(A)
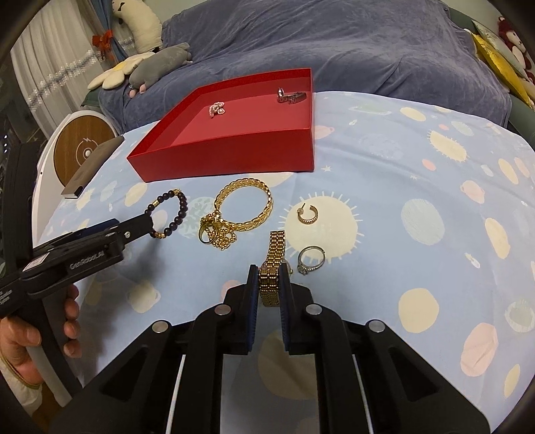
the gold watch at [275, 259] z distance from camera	5.4 inches
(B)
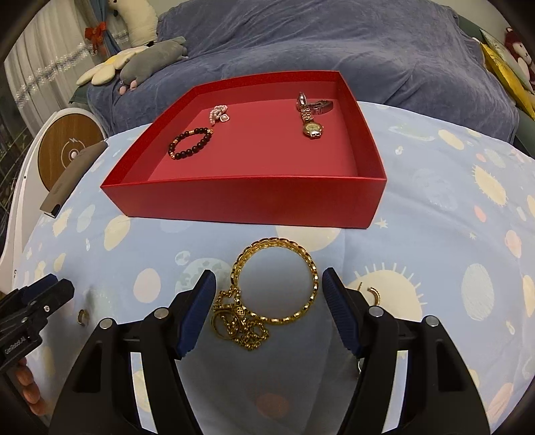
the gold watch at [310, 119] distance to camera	8.7 inches
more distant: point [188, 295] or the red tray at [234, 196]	The red tray at [234, 196]
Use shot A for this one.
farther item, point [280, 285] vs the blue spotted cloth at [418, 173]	The blue spotted cloth at [418, 173]
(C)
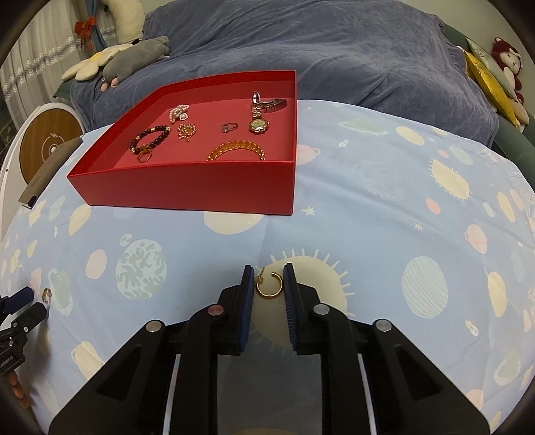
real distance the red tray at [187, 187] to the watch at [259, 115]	6.3 inches
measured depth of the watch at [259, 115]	9.7 inches
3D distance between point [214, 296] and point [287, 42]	40.7 inches
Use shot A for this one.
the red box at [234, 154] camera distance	7.8 inches
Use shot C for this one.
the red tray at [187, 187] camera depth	5.5 inches
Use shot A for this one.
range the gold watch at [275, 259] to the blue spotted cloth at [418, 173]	6.8 inches
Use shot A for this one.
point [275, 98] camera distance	13.2 inches
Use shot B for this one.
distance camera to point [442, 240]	4.7 inches
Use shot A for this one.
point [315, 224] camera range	6.5 inches
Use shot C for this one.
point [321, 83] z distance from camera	22.5 inches
